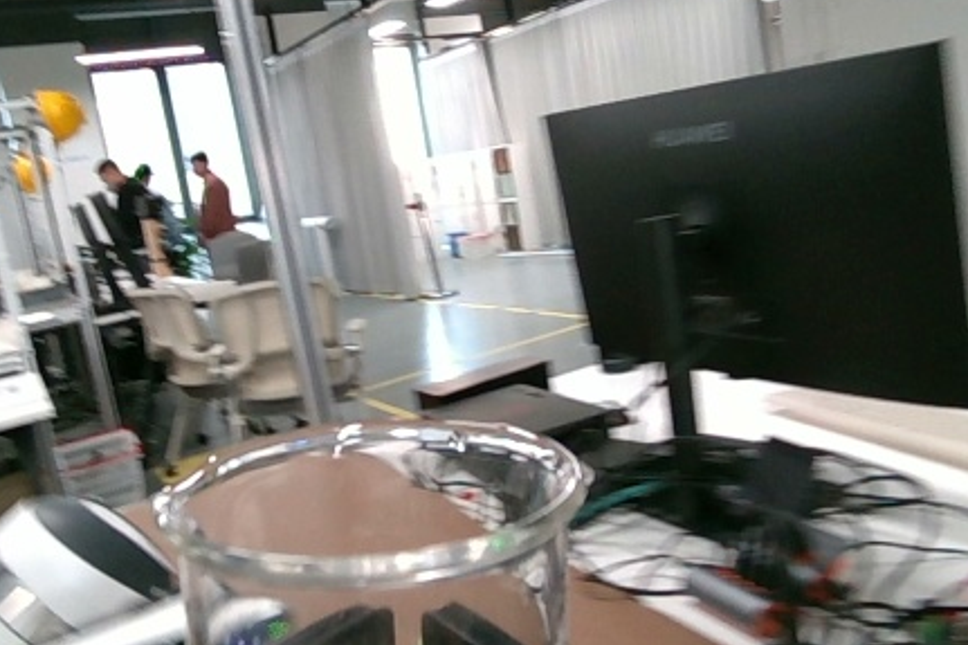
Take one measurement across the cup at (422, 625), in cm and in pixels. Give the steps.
Real size ≈ 4.5 cm
Opposite edges: (189, 625), (564, 625)
Size in pixels = 564 - 189 = 375 px
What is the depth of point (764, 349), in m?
0.908
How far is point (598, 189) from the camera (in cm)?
107.0
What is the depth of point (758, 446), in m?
0.983
